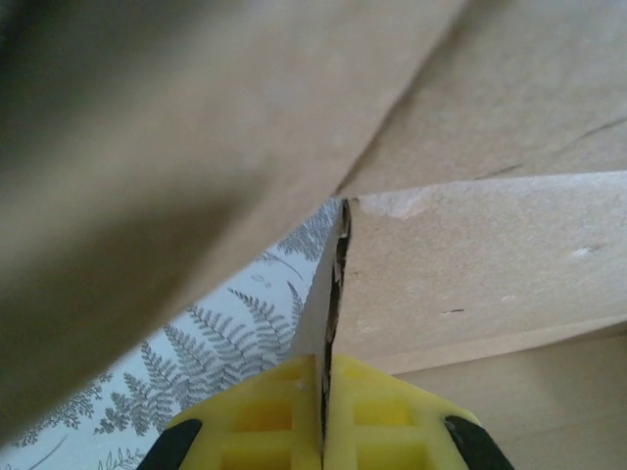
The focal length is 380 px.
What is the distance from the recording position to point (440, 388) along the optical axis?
241mm

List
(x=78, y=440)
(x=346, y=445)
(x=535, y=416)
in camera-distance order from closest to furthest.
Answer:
(x=346, y=445) < (x=78, y=440) < (x=535, y=416)

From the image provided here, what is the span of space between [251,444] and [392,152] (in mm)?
51

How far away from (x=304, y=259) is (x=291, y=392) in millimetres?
223

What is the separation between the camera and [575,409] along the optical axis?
24.7cm

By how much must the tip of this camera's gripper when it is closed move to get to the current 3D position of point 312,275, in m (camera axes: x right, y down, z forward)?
(-0.005, -0.004, 0.197)

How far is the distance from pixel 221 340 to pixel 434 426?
8.34 inches

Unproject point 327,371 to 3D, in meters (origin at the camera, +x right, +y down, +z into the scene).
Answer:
(0.002, 0.027, 0.077)

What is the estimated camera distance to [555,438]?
0.764ft

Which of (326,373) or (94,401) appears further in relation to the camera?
(94,401)

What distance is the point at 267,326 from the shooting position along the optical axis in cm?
26.4

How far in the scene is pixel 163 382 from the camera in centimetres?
23.1

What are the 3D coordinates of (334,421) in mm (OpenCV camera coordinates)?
(3, 31, 63)

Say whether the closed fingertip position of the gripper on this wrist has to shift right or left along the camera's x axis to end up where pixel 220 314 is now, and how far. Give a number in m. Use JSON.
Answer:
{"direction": "left", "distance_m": 0.067}

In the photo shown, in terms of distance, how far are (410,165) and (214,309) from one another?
223mm

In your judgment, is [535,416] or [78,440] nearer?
[78,440]

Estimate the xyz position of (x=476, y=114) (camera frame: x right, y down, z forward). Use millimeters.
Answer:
(25, -19, 59)

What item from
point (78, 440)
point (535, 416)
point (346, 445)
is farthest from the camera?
point (535, 416)

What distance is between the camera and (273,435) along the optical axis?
60 millimetres

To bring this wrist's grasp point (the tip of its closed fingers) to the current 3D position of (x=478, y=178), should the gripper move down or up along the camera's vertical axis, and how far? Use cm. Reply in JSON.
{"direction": "up", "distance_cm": 4.5}

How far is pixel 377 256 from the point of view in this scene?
8.8 centimetres

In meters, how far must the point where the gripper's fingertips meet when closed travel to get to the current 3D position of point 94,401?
0.190

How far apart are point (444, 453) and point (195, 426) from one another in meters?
0.039

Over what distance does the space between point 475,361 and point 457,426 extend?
22.3cm

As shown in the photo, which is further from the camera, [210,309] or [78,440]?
[210,309]

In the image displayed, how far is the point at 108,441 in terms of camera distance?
21.0 centimetres

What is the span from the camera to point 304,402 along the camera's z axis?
69 mm
